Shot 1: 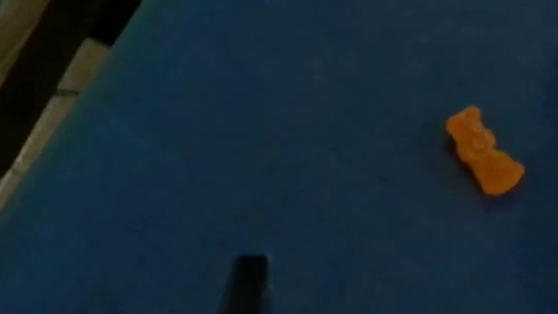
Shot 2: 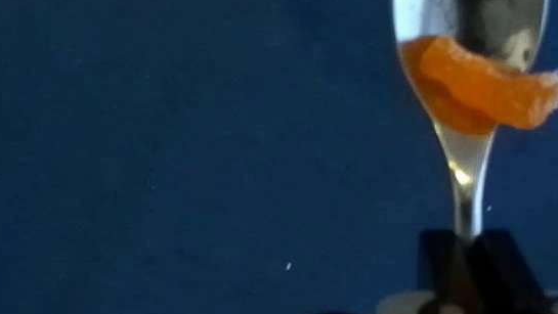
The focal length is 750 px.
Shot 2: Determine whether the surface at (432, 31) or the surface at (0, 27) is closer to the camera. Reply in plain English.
Pretty sure it's the surface at (432, 31).
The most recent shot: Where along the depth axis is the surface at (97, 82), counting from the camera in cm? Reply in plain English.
Around 32.6 centimeters.
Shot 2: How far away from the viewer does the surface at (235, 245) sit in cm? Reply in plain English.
Depth: 32.7 centimeters.
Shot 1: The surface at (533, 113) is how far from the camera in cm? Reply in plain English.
23.1 centimeters.
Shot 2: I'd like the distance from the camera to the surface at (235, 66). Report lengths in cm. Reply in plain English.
31.5 centimeters or so.
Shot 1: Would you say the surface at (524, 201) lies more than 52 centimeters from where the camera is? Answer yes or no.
no
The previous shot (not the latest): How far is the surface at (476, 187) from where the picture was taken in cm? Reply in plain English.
About 22.8 centimeters from the camera.
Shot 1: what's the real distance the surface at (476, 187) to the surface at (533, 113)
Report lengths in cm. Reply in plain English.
Around 3.0 centimeters.
